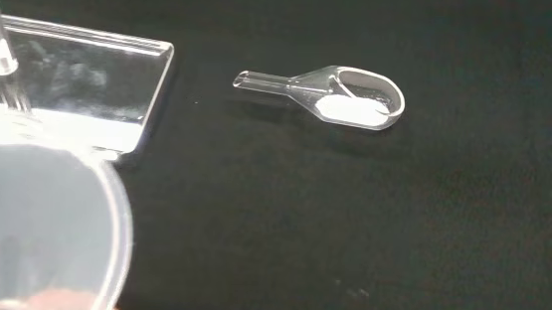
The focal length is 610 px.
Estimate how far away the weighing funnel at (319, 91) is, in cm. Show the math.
Real size ≈ 10.8 cm
Edges: (237, 77), (404, 106)
Apparent size = √((404 - 237)² + (106 - 77)²) = 169 px
Depth = focal length · real size / apparent size = 610 · 10.8 / 169 = 39.0 cm
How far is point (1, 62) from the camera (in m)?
0.380
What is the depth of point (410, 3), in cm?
45.8
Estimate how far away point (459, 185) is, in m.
0.357
